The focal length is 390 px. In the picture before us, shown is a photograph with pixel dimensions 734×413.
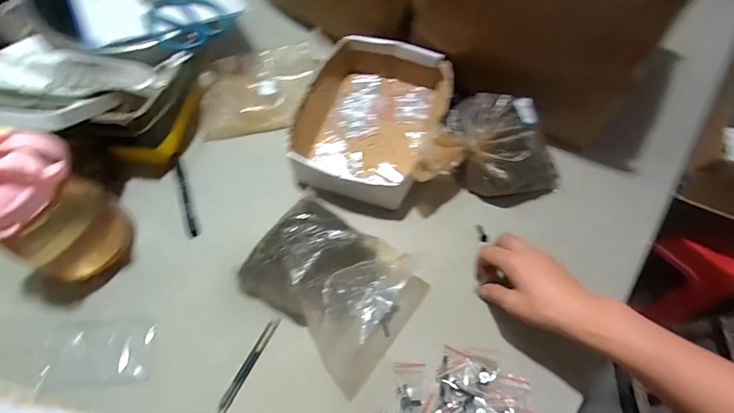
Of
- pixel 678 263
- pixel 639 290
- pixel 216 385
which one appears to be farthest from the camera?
pixel 639 290

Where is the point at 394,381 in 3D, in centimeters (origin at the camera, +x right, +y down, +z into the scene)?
(3.1, 19.6, 43.5)

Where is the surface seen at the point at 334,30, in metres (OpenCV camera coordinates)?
(-0.061, -0.335, 0.739)

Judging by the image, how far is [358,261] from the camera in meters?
0.46

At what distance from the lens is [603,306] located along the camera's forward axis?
0.37 meters

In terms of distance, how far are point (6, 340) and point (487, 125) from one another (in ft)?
2.06

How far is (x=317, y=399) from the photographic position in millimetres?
441

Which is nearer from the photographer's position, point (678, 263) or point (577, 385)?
point (678, 263)

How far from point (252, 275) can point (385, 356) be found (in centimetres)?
18.1

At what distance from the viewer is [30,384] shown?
1.416 feet

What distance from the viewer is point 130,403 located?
1.394 ft

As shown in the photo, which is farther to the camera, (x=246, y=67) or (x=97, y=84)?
(x=246, y=67)

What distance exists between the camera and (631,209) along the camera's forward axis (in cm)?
52.9

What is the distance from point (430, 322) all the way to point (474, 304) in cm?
5.8

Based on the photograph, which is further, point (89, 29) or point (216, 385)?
point (89, 29)

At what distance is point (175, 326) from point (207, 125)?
0.29 metres

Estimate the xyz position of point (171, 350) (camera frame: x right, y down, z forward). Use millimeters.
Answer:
(-230, 169, 456)

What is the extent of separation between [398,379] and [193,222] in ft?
1.09

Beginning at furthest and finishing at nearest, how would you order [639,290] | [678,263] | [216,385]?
[639,290] > [678,263] > [216,385]

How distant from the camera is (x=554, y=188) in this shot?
0.55m

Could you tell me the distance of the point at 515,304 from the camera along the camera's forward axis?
404 mm

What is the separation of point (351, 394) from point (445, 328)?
5.15 inches

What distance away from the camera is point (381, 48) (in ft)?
1.97
